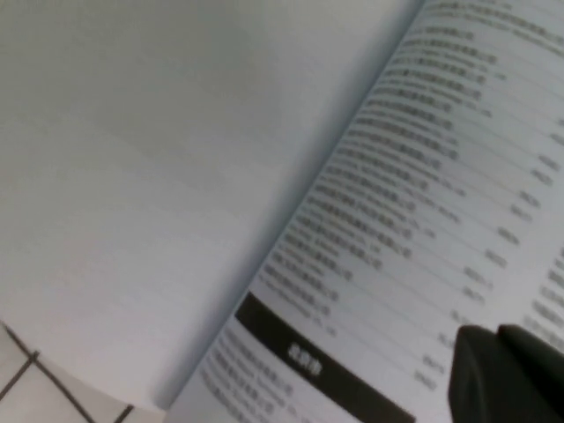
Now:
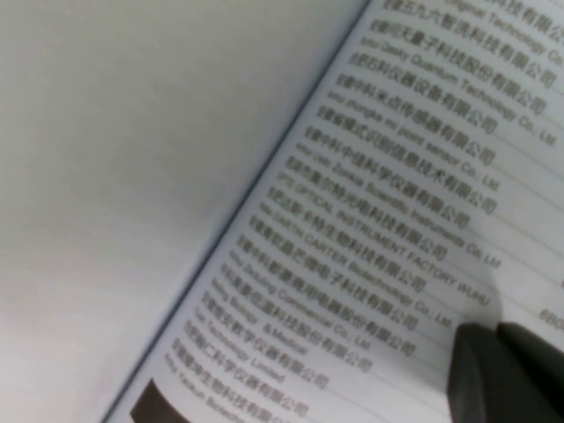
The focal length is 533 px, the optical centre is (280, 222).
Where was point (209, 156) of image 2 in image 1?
[274, 166]
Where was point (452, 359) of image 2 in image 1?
on the gripper
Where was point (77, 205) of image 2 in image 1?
[192, 195]
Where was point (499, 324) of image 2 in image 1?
on the gripper
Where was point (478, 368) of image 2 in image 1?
on the gripper
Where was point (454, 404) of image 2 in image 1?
on the gripper
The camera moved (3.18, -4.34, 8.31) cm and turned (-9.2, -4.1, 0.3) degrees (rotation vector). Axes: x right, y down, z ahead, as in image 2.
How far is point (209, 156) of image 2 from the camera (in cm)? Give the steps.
Same point in image 1: (274, 166)
Lens distortion: small
Corrected for the turn = (274, 166) rotated by (9.2, 4.1, -0.3) degrees = (312, 77)
Shift in x = 312 - 209 = 103 px
Pixels from centre = 312 - 280 = 32 px
Depth = (focal length · move right - pixels from centre · move ahead) / shift = (533 · 3.18 - 32 · 8.31) / 103 = (1694.94 - 265.92) / 103 = 1429.02 / 103 = 13.9 cm
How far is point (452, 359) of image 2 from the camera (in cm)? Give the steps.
Same point in image 1: it moves with the camera, so can't triangulate
Depth by eye ≈ 11.8 cm
